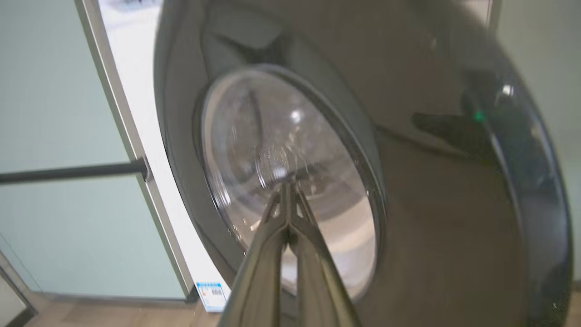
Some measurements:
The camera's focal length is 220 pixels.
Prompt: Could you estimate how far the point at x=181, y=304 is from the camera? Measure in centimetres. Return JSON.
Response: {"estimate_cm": 65.8}

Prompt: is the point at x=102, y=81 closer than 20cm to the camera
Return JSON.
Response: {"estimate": false}

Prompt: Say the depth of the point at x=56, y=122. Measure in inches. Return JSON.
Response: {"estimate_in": 16.3}

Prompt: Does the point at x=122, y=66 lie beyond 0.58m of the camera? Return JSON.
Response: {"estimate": false}

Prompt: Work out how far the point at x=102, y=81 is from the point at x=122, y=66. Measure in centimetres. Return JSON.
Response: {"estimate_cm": 5.2}

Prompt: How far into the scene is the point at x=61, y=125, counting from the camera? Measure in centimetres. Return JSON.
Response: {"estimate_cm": 41.6}

